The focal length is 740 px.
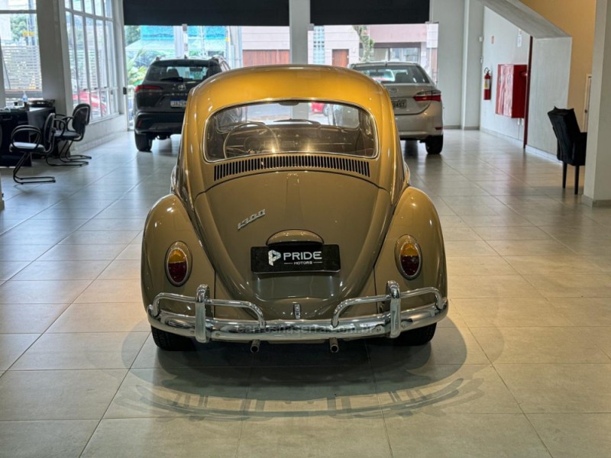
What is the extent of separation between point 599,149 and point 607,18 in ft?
4.70

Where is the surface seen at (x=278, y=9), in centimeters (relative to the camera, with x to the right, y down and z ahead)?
(-68, -553, 1855)

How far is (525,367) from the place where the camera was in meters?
3.98

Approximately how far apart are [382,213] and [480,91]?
14.5 metres

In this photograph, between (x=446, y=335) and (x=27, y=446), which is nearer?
(x=27, y=446)

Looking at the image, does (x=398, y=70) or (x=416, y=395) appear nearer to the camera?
(x=416, y=395)

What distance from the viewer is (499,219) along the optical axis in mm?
7797

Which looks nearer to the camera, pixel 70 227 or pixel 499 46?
pixel 70 227

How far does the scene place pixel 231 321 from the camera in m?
3.55

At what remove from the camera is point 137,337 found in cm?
449

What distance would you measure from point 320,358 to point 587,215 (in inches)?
191

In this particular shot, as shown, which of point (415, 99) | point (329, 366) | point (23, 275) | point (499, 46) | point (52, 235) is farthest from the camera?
point (499, 46)

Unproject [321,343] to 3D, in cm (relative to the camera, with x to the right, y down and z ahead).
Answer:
(9, 67, 430)

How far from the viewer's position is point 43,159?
12945 mm

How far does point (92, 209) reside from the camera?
8.55 meters

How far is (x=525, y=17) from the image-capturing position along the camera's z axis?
12.3 m

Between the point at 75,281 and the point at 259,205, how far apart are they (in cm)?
234

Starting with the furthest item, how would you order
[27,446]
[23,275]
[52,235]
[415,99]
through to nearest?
[415,99]
[52,235]
[23,275]
[27,446]

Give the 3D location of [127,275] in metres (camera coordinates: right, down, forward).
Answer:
(-1.41, 0.37, 5.81)

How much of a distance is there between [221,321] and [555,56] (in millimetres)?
10424

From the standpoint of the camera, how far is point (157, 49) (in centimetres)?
1936

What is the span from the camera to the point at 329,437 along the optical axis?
10.7 ft

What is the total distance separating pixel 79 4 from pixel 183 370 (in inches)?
500
